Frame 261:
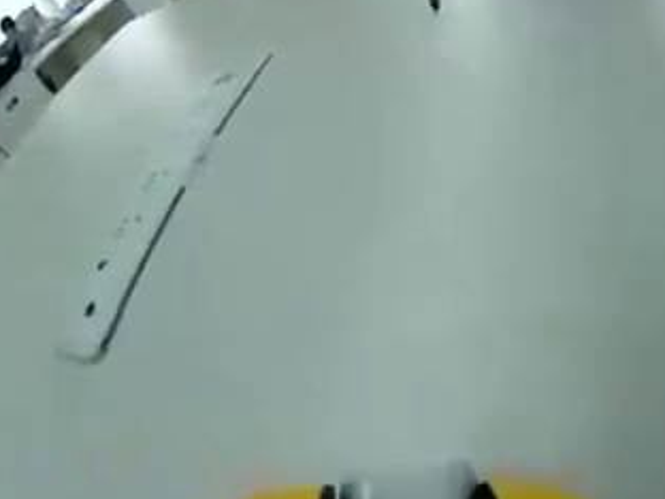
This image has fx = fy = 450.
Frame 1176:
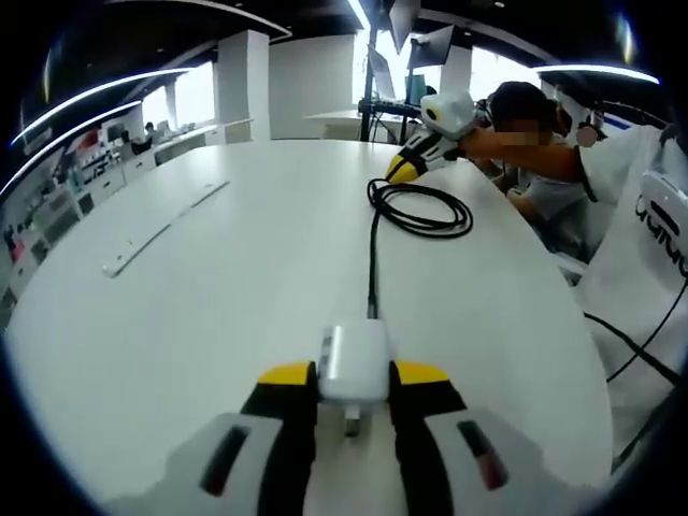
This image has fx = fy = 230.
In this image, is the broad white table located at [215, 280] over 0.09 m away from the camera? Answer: Yes
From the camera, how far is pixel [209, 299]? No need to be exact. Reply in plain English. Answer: About 0.17 m from the camera.
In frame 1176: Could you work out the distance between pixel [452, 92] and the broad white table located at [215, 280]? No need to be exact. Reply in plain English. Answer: Best guess: 0.39 m.
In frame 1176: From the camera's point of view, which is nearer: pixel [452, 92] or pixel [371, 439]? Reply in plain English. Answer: Pixel [371, 439] is nearer the lens.
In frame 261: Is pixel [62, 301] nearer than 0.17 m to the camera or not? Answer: No
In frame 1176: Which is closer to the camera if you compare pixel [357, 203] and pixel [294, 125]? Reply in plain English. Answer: Should be pixel [357, 203].
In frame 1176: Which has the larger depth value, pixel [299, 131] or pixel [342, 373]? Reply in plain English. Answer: I'd go with pixel [299, 131].
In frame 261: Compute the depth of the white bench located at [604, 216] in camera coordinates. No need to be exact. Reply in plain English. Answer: The depth is 0.16 m.
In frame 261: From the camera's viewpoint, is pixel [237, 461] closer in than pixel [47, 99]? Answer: Yes
